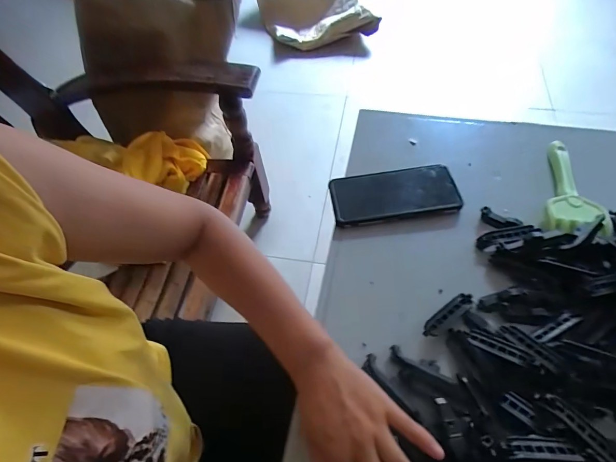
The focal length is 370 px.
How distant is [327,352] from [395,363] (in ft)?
0.28

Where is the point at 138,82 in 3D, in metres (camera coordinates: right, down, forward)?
(-0.389, -0.342, 0.840)

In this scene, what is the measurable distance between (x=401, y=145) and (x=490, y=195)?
5.89 inches

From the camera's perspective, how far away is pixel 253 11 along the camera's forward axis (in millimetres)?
2253

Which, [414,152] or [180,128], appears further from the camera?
[180,128]

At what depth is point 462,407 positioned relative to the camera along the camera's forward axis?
0.35 m

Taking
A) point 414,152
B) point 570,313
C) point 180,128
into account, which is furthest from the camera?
point 180,128

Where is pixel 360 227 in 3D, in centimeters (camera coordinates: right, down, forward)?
(6.9, -0.4, 48.8)

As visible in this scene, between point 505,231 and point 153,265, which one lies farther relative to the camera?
point 153,265

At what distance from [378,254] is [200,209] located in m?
0.24

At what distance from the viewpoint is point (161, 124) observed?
38.35 inches

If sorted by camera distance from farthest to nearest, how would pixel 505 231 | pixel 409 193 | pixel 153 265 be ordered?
1. pixel 153 265
2. pixel 409 193
3. pixel 505 231

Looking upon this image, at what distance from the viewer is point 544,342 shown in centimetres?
37.7

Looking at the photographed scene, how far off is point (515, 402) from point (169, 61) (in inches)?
32.44

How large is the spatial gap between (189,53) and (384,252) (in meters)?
0.74

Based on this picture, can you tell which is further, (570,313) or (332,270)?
(332,270)

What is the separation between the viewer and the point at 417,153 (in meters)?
0.57

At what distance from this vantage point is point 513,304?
0.40m

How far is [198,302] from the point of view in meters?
0.72

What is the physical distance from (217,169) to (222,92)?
0.693ft

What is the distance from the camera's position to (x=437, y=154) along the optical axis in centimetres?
55.1

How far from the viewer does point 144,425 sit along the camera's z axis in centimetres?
26.0

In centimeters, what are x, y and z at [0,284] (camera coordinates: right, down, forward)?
(-15.8, 2.7, 18.8)
